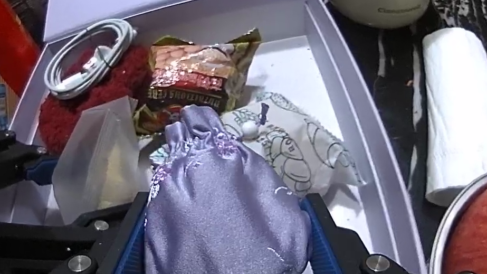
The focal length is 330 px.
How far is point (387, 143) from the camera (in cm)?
12.7
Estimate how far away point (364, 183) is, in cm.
15.5
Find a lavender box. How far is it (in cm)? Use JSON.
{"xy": [346, 90], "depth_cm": 17.3}
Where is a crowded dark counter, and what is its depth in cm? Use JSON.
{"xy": [393, 68], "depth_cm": 22.1}
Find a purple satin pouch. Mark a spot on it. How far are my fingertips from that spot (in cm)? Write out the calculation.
Where the fingertips would meet: at (231, 202), depth ≈ 12.9 cm
Purple satin pouch: at (225, 217), depth ≈ 9.5 cm
Forward = object depth - fingertip depth = 9.5 - 12.9 = -3.4 cm
Right of the fingertips ≈ -0.2 cm
Down from the fingertips ≈ -0.5 cm
Total distance = √(forward² + right² + down²) = √((-3.4)² + (-0.2)² + (-0.5)²) = 3.4 cm
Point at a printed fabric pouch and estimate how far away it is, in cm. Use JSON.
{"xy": [299, 149], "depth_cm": 14.6}
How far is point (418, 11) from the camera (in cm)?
22.1
